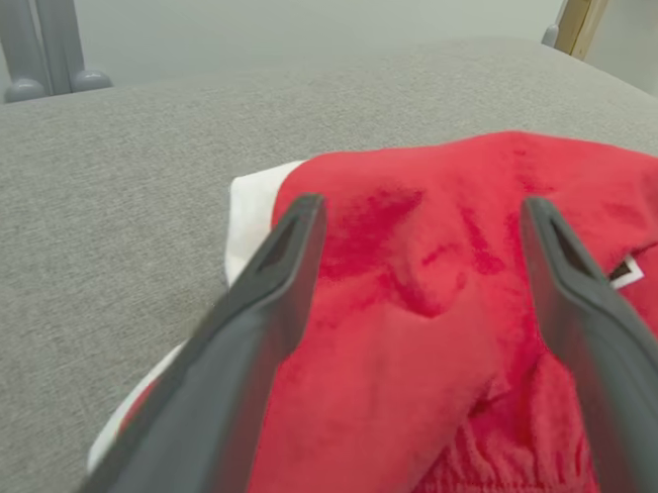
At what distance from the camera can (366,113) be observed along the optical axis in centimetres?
35.5

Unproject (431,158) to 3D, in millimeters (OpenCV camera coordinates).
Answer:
(32, -28, 152)

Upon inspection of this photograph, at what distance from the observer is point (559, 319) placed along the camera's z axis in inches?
3.03

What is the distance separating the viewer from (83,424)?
182 millimetres

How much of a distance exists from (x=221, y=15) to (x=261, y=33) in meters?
0.065

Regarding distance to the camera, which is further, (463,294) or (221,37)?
(221,37)

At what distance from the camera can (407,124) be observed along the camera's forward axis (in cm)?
35.0

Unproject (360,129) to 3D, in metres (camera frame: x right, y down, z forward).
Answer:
(0.021, -0.080, 0.334)

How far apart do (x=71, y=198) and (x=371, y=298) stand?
18.8cm

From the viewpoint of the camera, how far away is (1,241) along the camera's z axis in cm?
23.3

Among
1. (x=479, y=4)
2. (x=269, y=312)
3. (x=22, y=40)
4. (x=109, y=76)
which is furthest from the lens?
(x=479, y=4)

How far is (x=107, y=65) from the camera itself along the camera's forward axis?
0.622 meters

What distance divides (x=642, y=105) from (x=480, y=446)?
0.502 metres

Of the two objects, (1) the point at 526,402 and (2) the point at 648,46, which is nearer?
(1) the point at 526,402

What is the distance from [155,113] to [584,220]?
28.4 centimetres

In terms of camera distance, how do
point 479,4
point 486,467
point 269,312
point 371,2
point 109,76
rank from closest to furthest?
point 269,312 → point 486,467 → point 109,76 → point 371,2 → point 479,4

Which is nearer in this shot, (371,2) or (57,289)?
(57,289)

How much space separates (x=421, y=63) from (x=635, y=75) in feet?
5.097

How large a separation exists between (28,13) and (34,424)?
20.73 inches

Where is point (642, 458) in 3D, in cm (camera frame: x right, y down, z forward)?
(3.7, 2.6, 5.7)

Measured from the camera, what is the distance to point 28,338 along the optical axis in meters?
0.201

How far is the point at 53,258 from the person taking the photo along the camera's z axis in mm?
229

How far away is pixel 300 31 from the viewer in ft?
2.374
